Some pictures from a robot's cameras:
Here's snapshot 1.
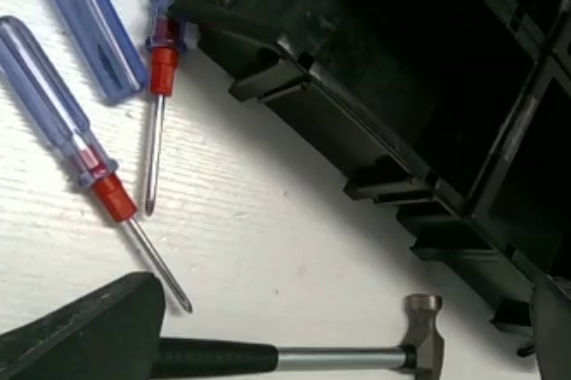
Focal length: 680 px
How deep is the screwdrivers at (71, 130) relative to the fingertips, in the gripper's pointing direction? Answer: around 141 mm
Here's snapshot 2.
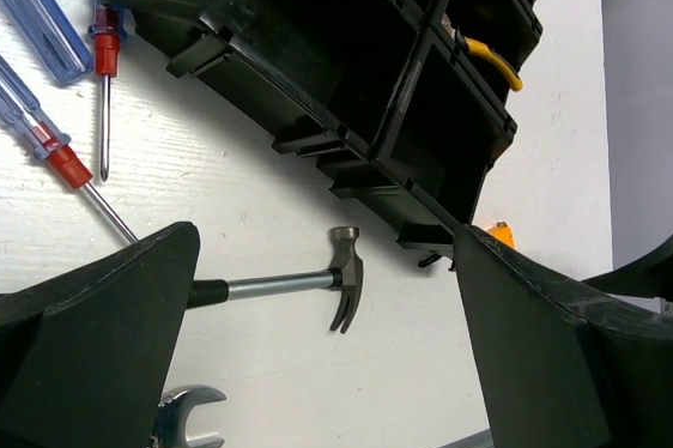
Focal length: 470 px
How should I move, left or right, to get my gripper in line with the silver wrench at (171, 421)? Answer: left
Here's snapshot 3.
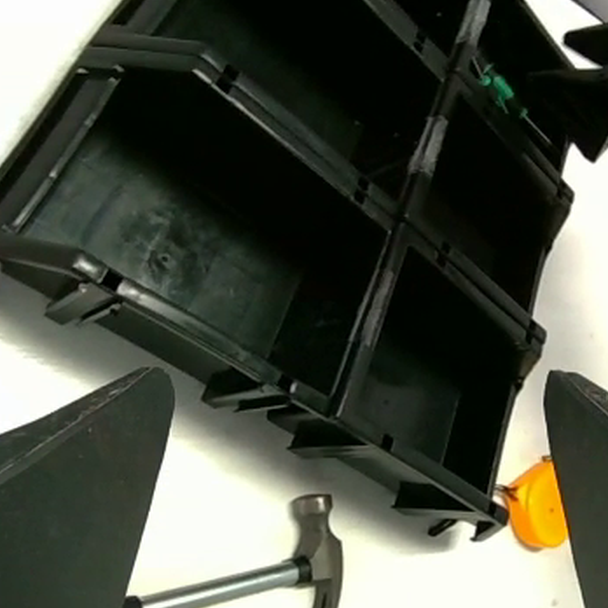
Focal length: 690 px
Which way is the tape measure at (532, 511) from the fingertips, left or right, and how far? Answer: right by 116 mm
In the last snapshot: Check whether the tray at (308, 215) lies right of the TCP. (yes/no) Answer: no
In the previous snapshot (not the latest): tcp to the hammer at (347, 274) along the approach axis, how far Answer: around 94 mm
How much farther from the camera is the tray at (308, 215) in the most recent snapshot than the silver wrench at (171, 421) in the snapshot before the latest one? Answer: 103 mm
